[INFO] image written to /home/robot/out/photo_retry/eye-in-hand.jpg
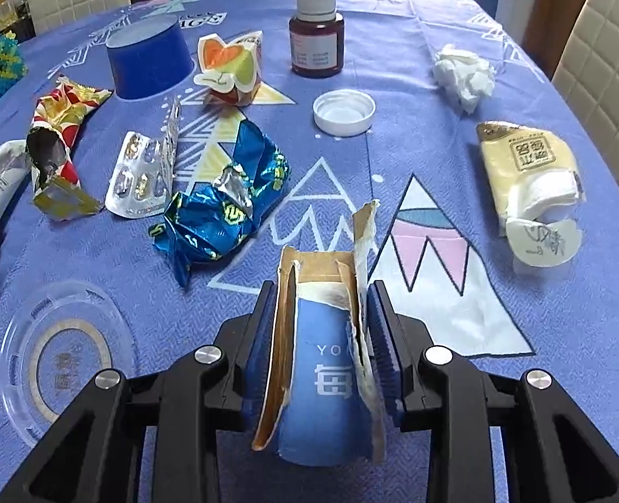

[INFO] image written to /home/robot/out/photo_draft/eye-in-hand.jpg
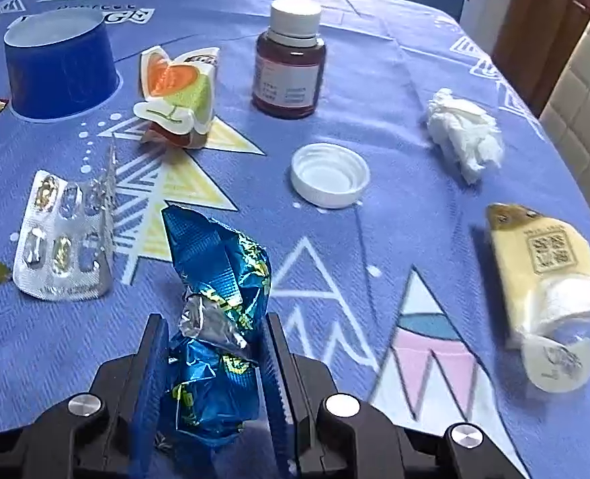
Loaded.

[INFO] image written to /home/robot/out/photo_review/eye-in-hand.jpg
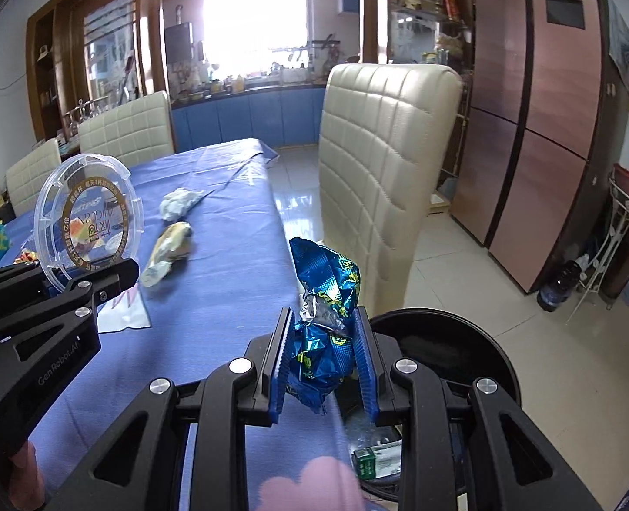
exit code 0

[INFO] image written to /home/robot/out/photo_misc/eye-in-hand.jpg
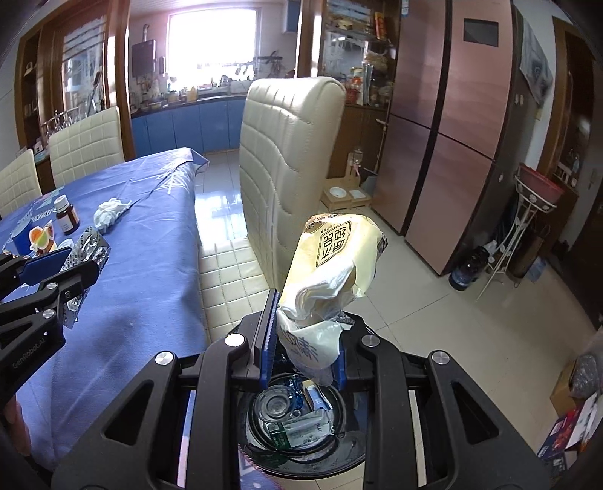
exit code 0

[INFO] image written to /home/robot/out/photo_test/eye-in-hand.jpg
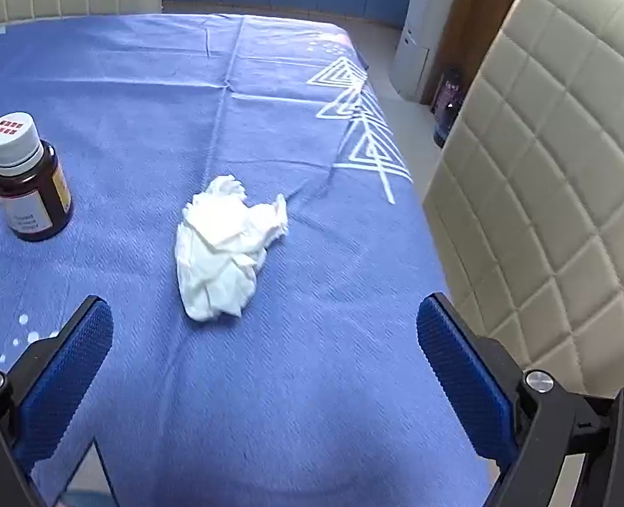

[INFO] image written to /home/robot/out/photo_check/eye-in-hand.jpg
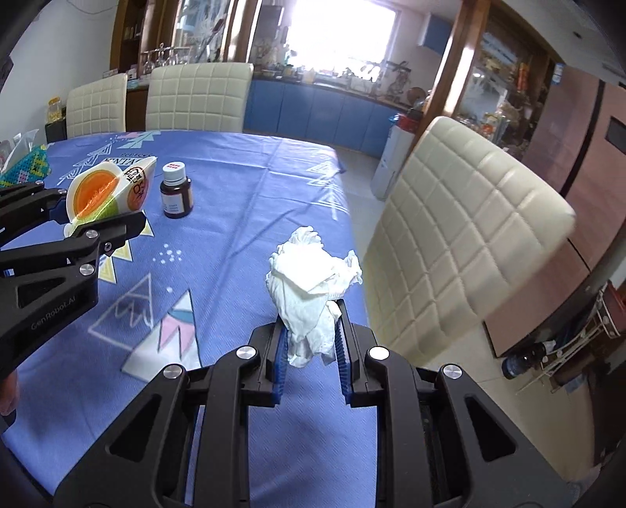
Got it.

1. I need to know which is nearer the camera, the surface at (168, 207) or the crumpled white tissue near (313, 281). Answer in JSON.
{"value": "crumpled white tissue near (313, 281)"}
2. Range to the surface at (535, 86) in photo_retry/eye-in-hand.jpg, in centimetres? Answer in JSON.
{"value_cm": 24.6}
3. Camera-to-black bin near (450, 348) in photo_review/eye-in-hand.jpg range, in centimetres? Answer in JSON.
{"value_cm": 30.3}
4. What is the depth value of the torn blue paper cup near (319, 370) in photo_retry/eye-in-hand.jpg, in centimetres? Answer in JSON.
{"value_cm": 11.1}
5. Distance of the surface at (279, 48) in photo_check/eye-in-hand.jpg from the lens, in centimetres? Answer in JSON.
{"value_cm": 239.5}
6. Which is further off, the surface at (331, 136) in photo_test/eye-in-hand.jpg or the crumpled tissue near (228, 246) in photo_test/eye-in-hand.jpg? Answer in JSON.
{"value": "surface at (331, 136) in photo_test/eye-in-hand.jpg"}
